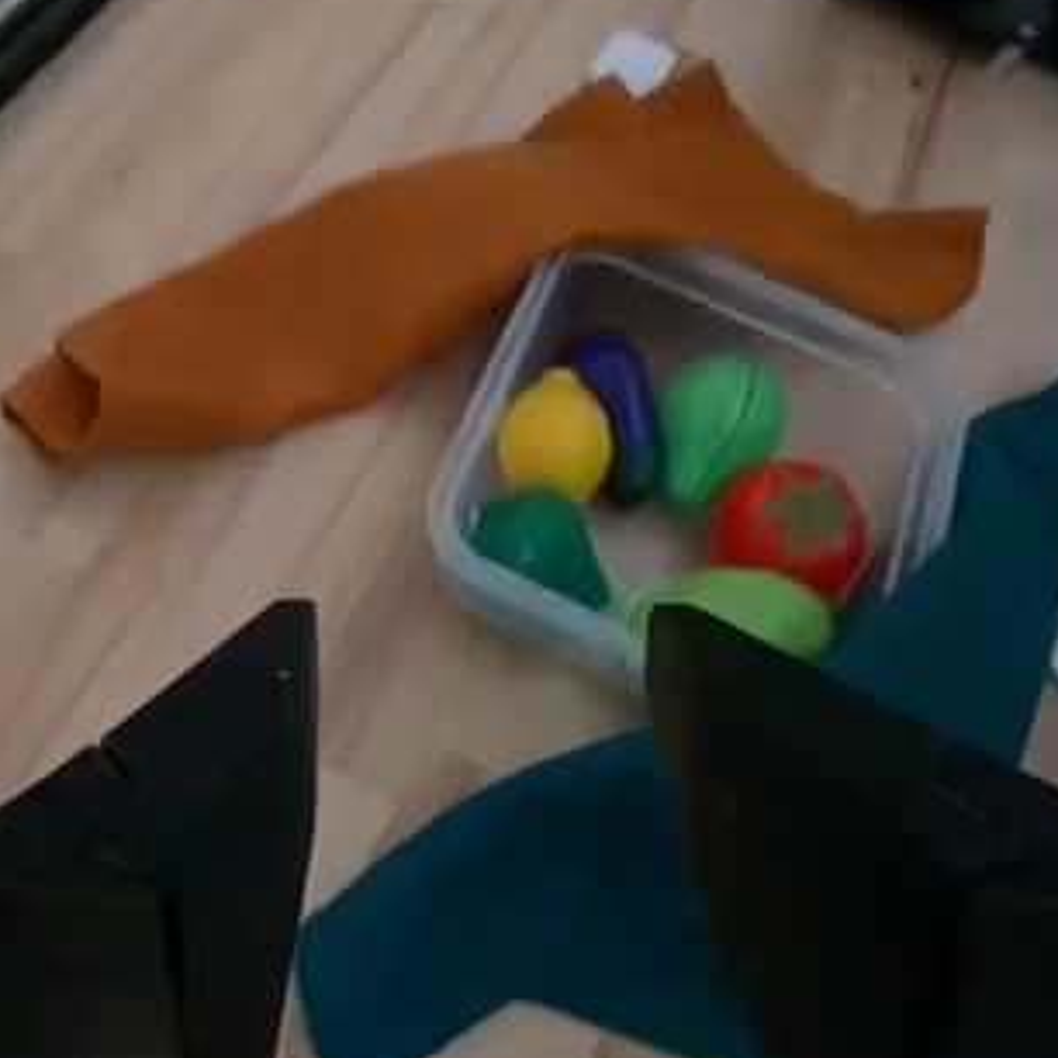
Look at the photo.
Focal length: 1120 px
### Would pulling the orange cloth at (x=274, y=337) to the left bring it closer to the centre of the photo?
no

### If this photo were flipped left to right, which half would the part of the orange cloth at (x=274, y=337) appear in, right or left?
right

